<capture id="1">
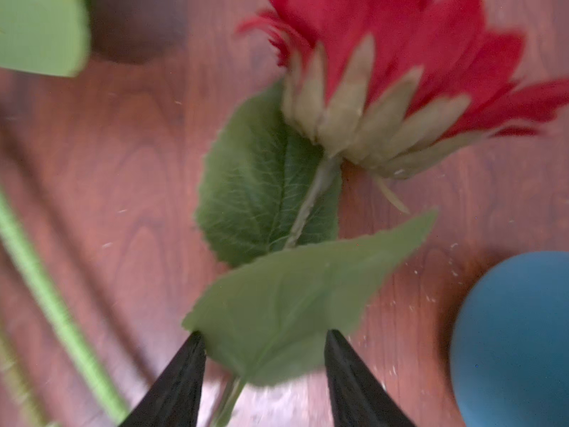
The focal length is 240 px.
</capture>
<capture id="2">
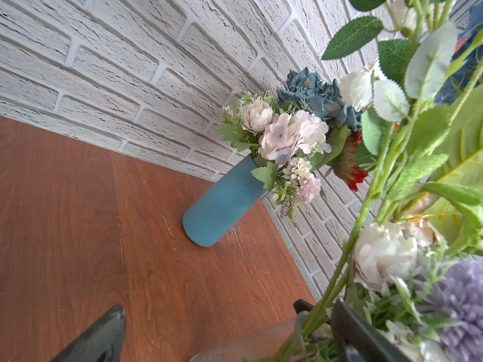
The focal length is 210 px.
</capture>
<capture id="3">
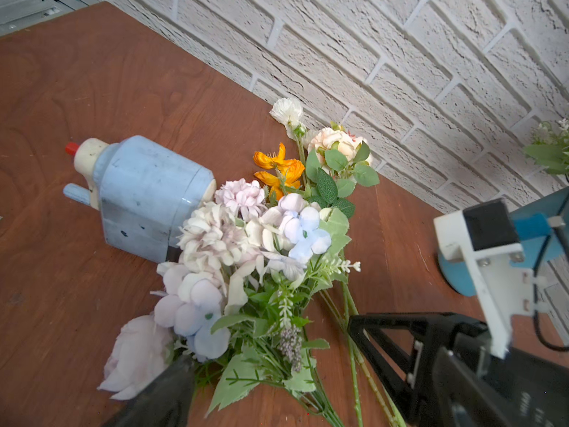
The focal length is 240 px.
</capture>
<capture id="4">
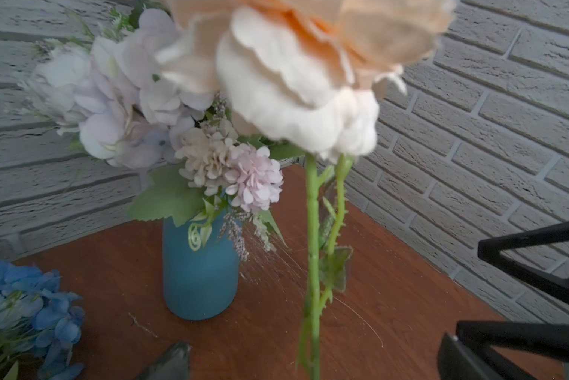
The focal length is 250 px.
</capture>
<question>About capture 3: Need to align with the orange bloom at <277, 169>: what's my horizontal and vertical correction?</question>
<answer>Centering the claw on the orange bloom at <277, 169> means moving it 1.9 inches left and 0.2 inches up.</answer>
